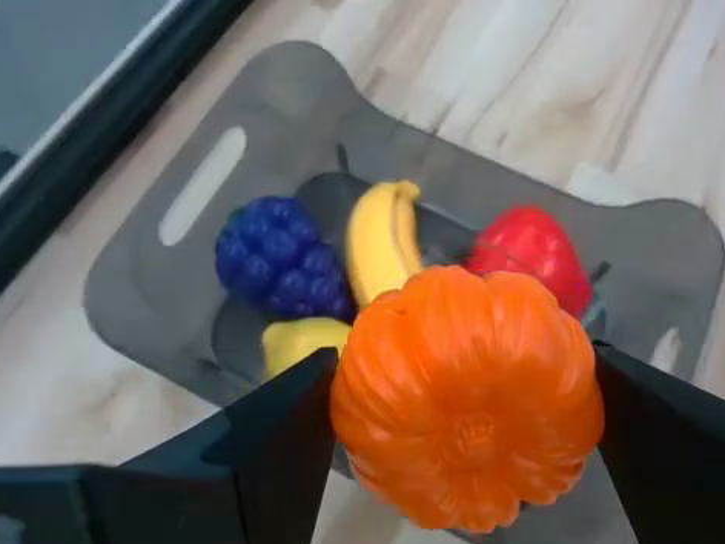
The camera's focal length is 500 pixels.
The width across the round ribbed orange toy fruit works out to 5 cm.
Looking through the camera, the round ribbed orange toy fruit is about 8 cm away.
